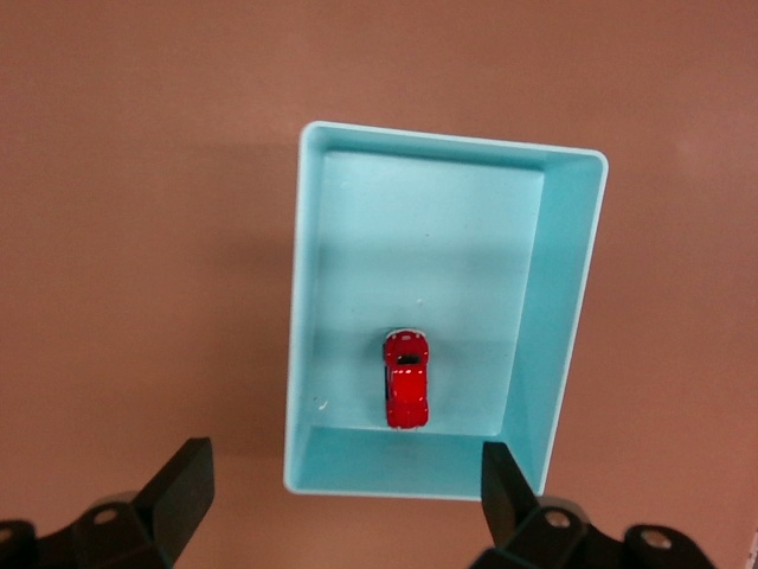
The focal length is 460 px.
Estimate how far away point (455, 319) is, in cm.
48.8
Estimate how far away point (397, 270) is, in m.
0.472
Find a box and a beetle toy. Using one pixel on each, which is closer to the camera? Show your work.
Box: at (557, 308), depth ≈ 41.8 cm
Beetle toy: at (406, 381), depth ≈ 46.1 cm
Depths: 41.8 < 46.1
Answer: box
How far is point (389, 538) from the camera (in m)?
0.548
